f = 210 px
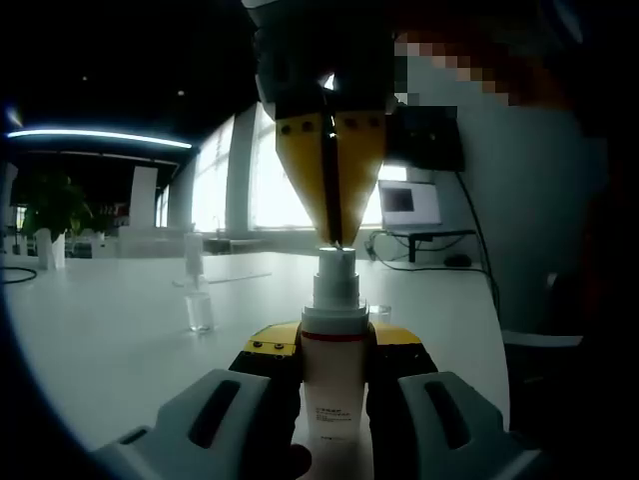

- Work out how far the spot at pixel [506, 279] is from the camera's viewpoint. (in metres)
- Around 0.701 m.
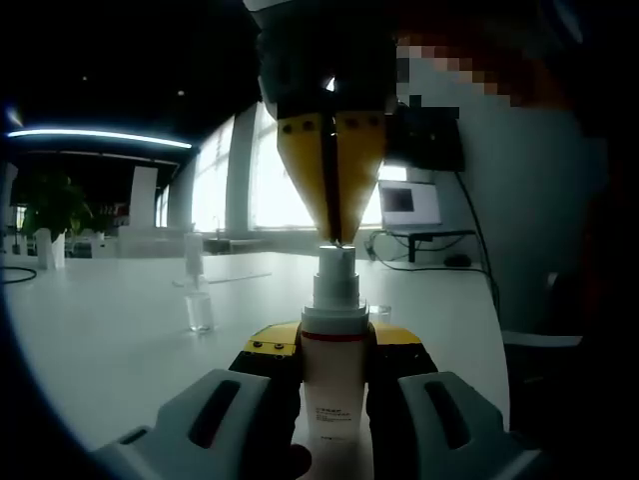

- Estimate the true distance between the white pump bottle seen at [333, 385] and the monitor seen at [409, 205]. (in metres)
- Around 1.015 m.
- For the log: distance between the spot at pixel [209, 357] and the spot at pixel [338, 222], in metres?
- Around 0.190 m.
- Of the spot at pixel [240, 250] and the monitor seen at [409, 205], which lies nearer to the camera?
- The monitor seen at [409, 205].
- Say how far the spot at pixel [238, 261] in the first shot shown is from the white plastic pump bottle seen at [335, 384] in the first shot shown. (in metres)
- Around 0.951 m.
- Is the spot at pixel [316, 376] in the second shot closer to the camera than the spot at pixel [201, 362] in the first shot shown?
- Yes.
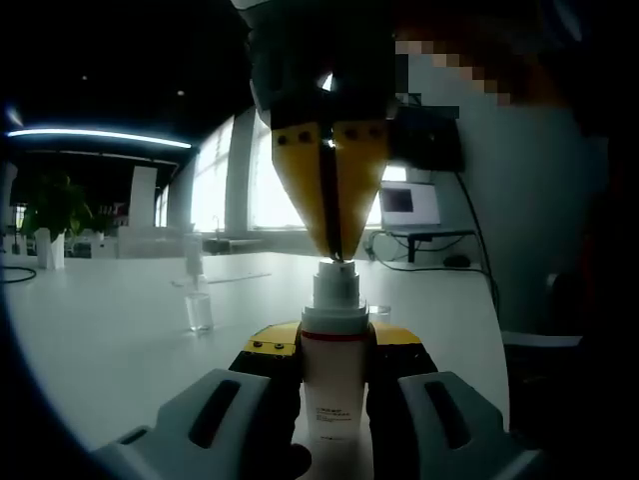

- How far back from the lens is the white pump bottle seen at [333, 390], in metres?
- Around 0.080 m.
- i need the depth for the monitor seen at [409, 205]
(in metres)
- Around 0.990 m.
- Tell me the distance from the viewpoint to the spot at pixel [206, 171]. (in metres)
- Around 3.180 m.
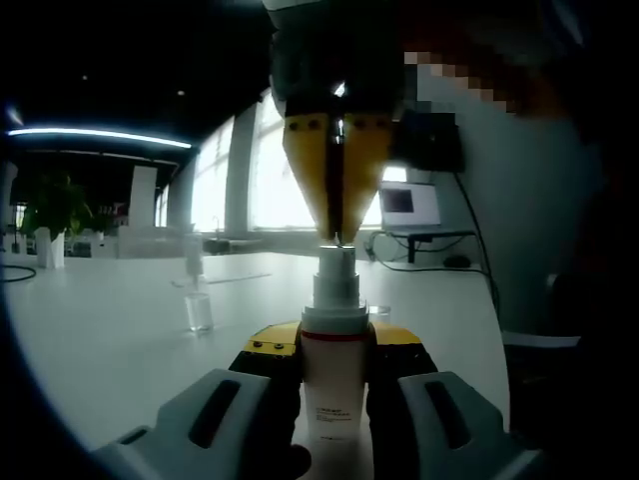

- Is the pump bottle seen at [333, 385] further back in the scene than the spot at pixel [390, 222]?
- No.
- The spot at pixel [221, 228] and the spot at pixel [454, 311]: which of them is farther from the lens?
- The spot at pixel [221, 228].
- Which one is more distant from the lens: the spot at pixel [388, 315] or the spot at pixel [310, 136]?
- The spot at pixel [388, 315].
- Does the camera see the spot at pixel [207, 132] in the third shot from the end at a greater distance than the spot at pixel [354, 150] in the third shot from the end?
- Yes.
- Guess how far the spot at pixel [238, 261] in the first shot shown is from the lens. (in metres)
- Around 0.932 m.
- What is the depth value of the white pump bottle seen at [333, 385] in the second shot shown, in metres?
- Around 0.081 m.
